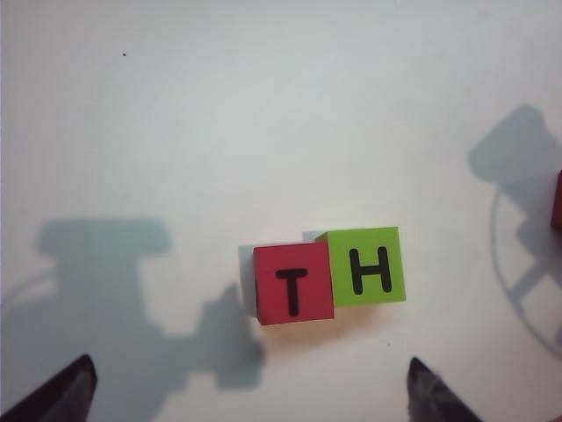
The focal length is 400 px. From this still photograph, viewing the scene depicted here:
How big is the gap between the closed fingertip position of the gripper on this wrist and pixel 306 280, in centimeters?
16.7

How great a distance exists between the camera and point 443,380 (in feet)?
1.021

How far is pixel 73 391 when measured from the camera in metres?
0.087

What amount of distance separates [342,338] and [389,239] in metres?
0.091

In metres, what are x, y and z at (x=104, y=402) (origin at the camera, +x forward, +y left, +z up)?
(0.285, 0.131, -0.135)

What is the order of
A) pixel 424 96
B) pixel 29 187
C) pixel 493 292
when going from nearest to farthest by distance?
pixel 29 187 → pixel 493 292 → pixel 424 96

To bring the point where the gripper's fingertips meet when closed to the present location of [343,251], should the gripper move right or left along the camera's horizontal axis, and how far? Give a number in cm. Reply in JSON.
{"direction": "right", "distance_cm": 4.7}

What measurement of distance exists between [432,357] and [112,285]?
25.1 centimetres

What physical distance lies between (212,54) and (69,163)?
0.144m

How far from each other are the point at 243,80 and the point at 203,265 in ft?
0.513

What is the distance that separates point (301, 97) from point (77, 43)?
0.187m

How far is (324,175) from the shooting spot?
0.329m

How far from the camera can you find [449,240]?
0.330 m

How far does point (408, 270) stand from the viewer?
32.3cm

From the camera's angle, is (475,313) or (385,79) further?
(385,79)

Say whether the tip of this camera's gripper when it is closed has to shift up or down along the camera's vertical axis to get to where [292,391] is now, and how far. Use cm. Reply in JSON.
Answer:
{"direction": "down", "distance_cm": 9.6}

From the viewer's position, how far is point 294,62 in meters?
0.342

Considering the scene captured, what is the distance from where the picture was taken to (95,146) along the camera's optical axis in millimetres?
314

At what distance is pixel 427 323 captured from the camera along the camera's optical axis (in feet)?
1.041

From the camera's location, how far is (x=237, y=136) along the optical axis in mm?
327

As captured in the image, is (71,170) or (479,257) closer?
(71,170)

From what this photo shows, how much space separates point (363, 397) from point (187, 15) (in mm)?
340

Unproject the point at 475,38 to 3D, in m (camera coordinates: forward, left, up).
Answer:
(0.364, -0.170, 0.158)

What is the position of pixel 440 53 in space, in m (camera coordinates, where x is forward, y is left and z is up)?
(0.358, -0.135, 0.142)

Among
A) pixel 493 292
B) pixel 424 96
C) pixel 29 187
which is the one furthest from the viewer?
pixel 424 96

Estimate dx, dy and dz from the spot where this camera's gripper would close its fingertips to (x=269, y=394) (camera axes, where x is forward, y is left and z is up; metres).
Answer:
(0.202, 0.005, -0.097)

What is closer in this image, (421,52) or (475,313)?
(475,313)
